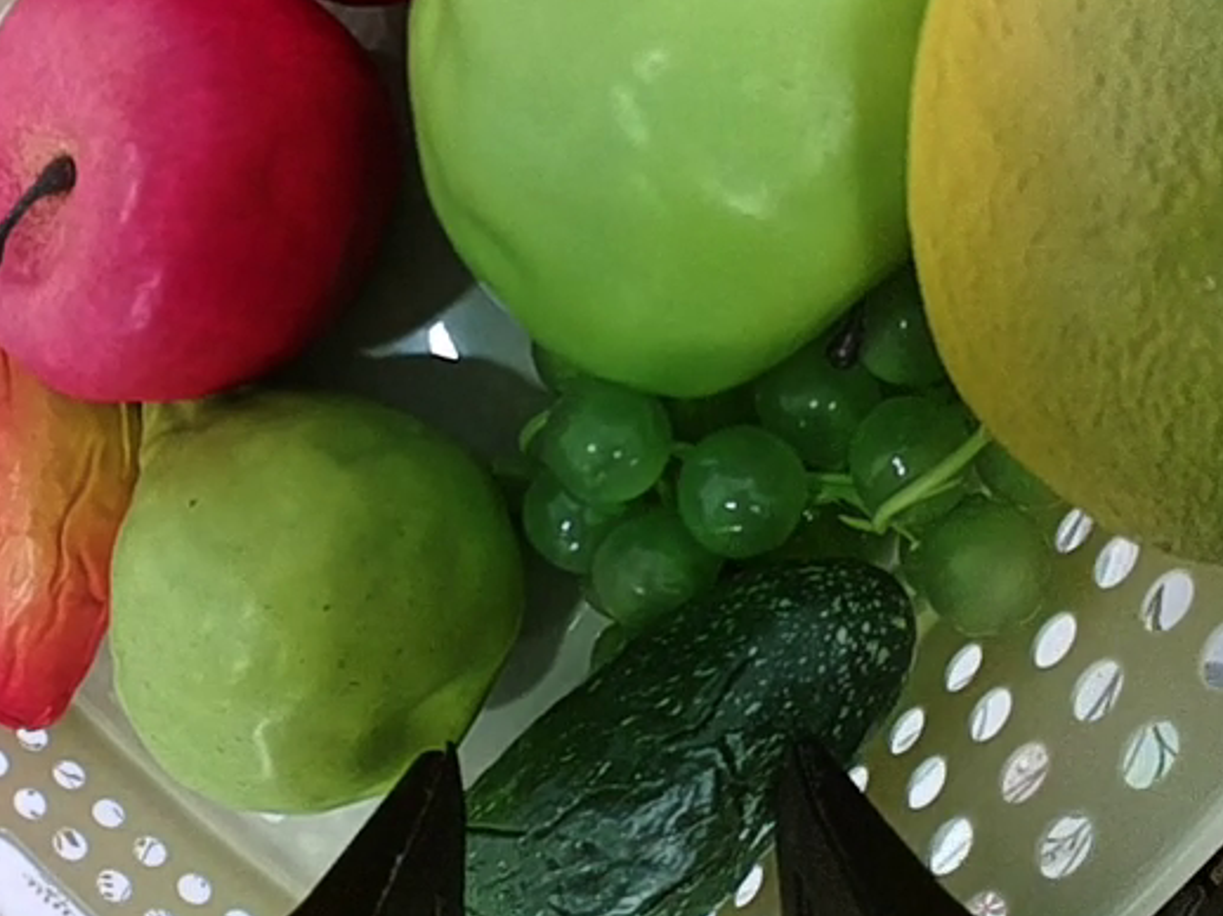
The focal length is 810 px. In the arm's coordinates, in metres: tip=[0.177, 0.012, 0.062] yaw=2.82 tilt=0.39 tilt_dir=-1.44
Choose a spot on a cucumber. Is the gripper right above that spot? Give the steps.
Cucumber: at (622, 813)
Spot straight below the gripper: (618, 783)
Gap right in the image ~ 0.002 m
Gap up in the image ~ 0.003 m
Image right, in the arm's axes = (cos(yaw), sin(yaw)) = (cos(2.82), sin(2.82)) = (-0.949, 0.316)
Image up, in the arm's axes = (-sin(yaw), cos(yaw)) = (-0.316, -0.949)
Move = gap right * image right + gap up * image up = 0.002 * (-0.949, 0.316) + 0.003 * (-0.316, -0.949) = (-0.003, -0.002) m
Goal = tip + move = (0.177, 0.012) + (-0.003, -0.002) = (0.174, 0.010) m
Distance to move = sqrt((-0.003)**2 + (-0.002)**2) = 0.004 m
Lined up (within 0.02 m)? 0.004 < 0.02, so yes
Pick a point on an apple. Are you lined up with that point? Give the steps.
Apple: at (182, 164)
Spot straight below the gripper: (618, 783)
Gap right in the image ~ -0.050 m
Gap up in the image ~ 0.079 m
Image right, in the arm's axes = (cos(yaw), sin(yaw)) = (cos(2.82), sin(2.82)) = (-0.949, 0.316)
Image up, in the arm's axes = (-sin(yaw), cos(yaw)) = (-0.316, -0.949)
Move = gap right * image right + gap up * image up = -0.050 * (-0.949, 0.316) + 0.079 * (-0.316, -0.949) = (0.022, -0.091) m
Goal = tip + move = (0.177, 0.012) + (0.022, -0.091) = (0.199, -0.079) m
Distance to move = sqrt(0.022**2 + (-0.091)**2) = 0.094 m
Lined up (within 0.02 m)? 0.094 >= 0.02, so no
